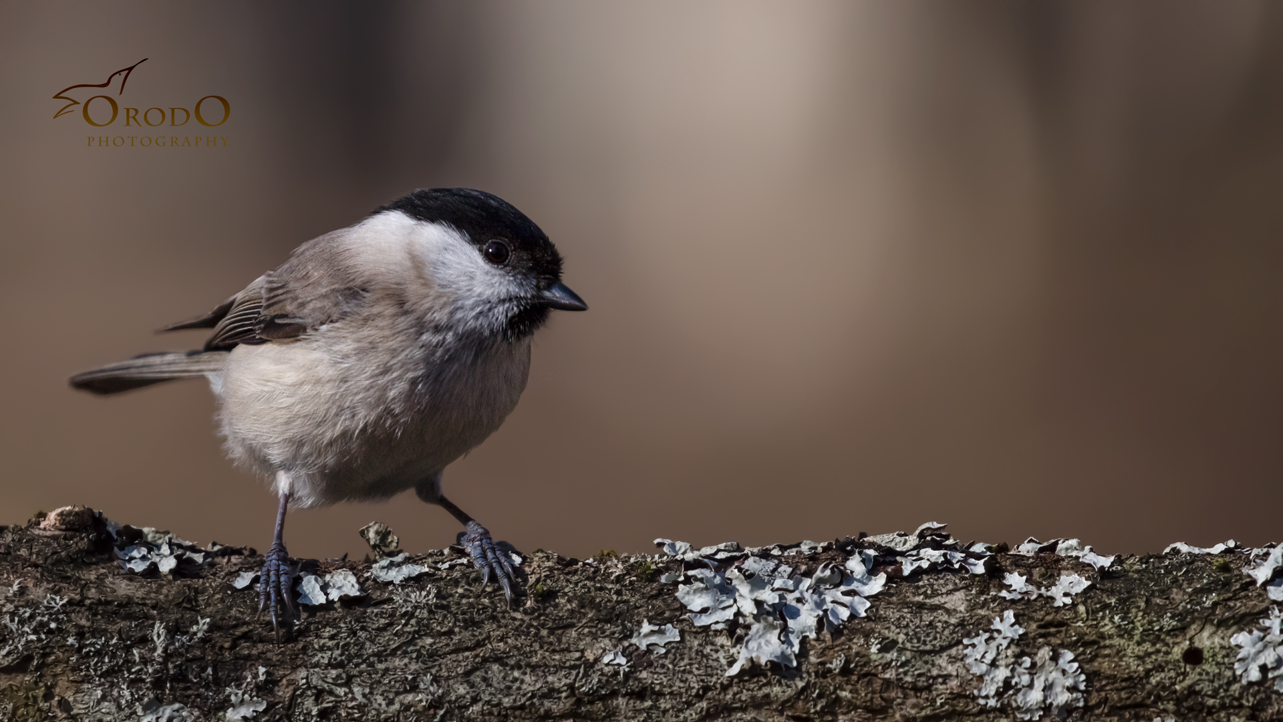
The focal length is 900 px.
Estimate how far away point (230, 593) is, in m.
0.098
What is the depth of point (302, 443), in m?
0.130
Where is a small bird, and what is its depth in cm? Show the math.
Position in the image: (375, 357)
Edges: (228, 450), (552, 246)
Size in pixels = √((552 - 228)² + (450 - 246)²) = 383 px
Physical size ≈ 5.6 cm
Distance = focal length × physical size / size in pixels = 900 × 5.6 / 383 = 13.2 cm
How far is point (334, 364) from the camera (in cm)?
12.7
